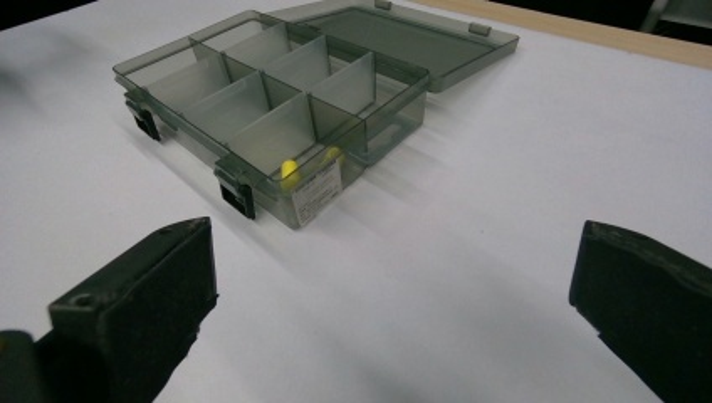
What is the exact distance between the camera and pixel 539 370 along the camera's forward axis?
0.147 m

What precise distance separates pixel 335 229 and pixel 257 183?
0.050 meters

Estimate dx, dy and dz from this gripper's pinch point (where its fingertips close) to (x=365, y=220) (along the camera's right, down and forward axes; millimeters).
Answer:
(-3, 5, 96)

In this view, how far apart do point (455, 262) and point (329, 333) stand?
7.1 centimetres

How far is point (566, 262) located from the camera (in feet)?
0.588

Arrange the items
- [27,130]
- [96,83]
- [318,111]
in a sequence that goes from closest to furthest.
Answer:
[318,111]
[27,130]
[96,83]

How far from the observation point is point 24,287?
7.76 inches

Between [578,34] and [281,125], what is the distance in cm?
30.6

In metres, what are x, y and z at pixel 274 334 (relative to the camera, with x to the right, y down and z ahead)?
(-0.037, 0.061, 0.167)

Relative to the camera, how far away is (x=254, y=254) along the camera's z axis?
199mm

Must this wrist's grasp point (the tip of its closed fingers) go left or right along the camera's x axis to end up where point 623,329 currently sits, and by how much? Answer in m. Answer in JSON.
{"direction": "right", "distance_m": 0.045}

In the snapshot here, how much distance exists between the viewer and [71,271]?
20.2 cm

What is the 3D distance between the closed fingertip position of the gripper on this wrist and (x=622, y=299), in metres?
0.061

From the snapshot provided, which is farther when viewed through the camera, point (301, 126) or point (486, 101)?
point (486, 101)

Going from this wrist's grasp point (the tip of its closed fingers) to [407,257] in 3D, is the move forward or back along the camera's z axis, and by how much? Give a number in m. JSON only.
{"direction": "forward", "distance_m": 0.077}

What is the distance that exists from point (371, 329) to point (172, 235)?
0.370 ft

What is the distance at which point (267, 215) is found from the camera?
216 mm

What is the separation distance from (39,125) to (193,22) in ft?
0.690

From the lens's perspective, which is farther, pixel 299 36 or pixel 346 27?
pixel 346 27

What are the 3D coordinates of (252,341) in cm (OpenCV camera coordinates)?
(-4.7, 6.4, 16.6)

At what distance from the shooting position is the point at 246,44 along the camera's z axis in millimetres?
286

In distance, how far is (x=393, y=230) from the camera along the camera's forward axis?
0.202m

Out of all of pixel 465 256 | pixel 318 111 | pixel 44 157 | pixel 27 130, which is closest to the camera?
pixel 465 256

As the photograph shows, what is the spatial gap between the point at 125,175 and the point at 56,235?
0.181ft

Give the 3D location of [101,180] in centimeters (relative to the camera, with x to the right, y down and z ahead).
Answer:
(-17.6, -1.4, 25.2)

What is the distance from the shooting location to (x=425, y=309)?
0.169 m

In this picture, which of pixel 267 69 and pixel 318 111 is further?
pixel 267 69
